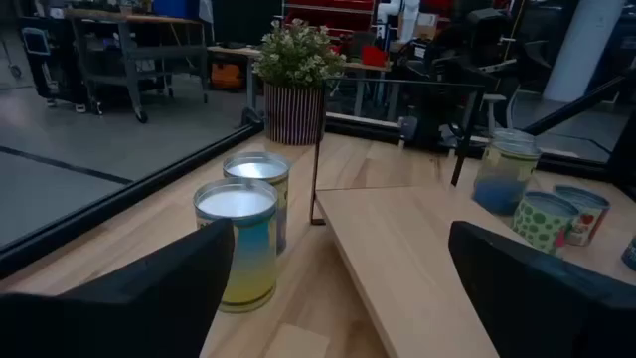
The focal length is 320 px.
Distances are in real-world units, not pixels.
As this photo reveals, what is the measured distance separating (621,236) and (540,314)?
556 millimetres

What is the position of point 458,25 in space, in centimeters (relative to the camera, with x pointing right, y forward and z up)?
(24.0, 55.2, 27.1)

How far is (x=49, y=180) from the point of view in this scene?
2184mm

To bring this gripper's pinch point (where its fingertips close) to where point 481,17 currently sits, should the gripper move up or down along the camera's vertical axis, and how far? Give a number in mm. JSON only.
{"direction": "up", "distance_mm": 272}

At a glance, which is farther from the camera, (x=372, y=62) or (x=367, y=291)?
(x=372, y=62)

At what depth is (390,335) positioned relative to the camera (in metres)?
0.219

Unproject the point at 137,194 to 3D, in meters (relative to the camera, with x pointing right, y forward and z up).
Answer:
(-0.241, 0.422, -0.017)

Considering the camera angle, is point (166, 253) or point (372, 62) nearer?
point (166, 253)

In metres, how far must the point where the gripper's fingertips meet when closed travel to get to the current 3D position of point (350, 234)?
0.215

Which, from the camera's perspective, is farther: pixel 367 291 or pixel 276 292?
pixel 276 292

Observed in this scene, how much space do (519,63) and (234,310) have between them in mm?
531

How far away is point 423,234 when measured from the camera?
1.087 feet

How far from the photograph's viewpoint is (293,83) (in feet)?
2.008

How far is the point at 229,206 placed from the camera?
0.254 meters

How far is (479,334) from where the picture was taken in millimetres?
228

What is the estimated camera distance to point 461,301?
10.01 inches

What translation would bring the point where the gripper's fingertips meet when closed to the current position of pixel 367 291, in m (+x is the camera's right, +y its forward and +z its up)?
(0.027, 0.143, -0.068)

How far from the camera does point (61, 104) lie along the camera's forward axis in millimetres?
3738

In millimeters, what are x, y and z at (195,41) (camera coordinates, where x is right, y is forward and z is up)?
(-1509, 3861, 1697)

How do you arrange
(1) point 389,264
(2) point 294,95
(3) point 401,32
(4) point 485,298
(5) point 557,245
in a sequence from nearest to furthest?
(4) point 485,298
(1) point 389,264
(5) point 557,245
(2) point 294,95
(3) point 401,32

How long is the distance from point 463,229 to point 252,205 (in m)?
0.186

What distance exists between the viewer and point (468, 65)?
490 mm

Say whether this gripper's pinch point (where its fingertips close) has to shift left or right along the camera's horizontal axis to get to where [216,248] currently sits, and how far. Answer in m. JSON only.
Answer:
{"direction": "left", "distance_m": 0.039}

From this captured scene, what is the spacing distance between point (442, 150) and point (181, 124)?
10.908 feet

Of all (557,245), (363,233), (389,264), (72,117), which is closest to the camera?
(389,264)

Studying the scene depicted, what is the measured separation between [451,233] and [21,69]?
6366mm

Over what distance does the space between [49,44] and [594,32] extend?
6.392m
